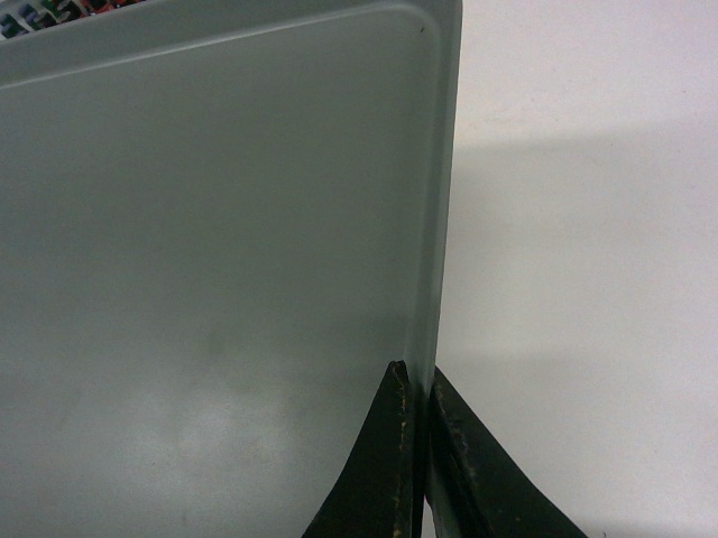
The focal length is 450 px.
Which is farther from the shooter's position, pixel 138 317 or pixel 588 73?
pixel 588 73

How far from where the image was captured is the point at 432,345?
0.308ft

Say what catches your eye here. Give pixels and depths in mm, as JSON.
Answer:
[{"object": "counter", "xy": [585, 279], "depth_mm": 240}, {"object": "tray", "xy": [226, 247], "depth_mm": 139}]

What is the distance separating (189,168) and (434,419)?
0.415ft

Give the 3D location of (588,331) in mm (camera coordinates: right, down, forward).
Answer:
(112, 28, 226)

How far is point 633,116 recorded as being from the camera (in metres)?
0.28

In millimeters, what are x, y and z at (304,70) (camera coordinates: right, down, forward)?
(-23, -75, 162)

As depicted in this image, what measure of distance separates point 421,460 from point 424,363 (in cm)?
1.9

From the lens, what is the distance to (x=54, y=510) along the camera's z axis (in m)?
0.12

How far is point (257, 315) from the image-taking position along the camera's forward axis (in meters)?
0.13

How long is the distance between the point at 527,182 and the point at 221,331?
0.731 ft

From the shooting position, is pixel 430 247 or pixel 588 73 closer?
pixel 430 247

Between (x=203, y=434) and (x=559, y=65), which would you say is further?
(x=559, y=65)

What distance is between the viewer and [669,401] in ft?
0.66

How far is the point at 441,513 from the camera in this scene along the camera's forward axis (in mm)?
81

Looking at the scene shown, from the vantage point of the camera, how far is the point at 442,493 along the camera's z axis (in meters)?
0.08

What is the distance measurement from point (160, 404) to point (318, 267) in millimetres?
58

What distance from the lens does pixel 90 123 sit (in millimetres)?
190
